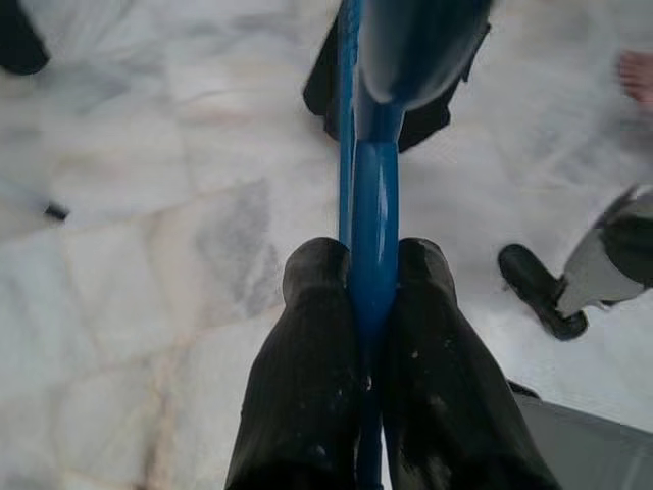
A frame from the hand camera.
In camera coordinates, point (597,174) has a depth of 78.7 cm.
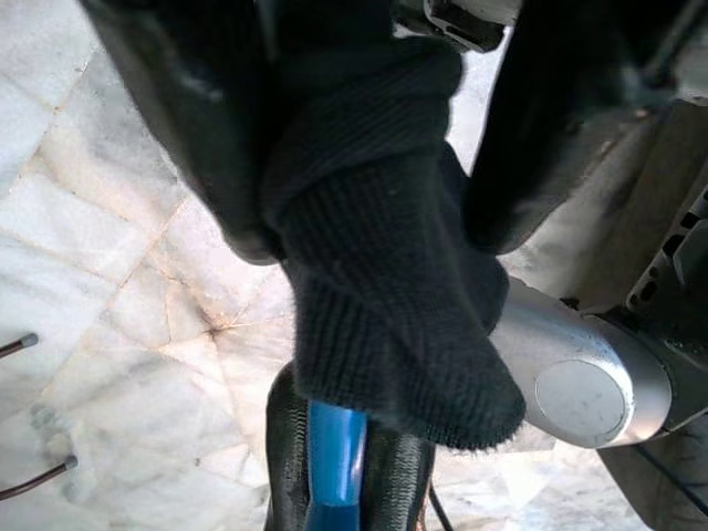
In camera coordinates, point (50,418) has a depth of 105.7 cm.
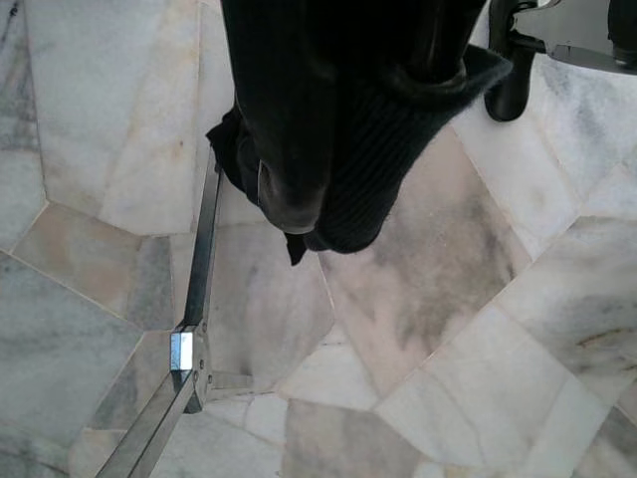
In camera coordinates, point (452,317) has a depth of 68.2 cm.
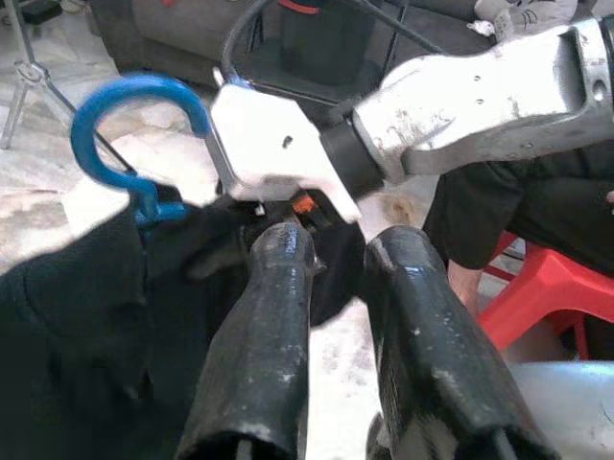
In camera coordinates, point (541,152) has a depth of 21.2 cm.
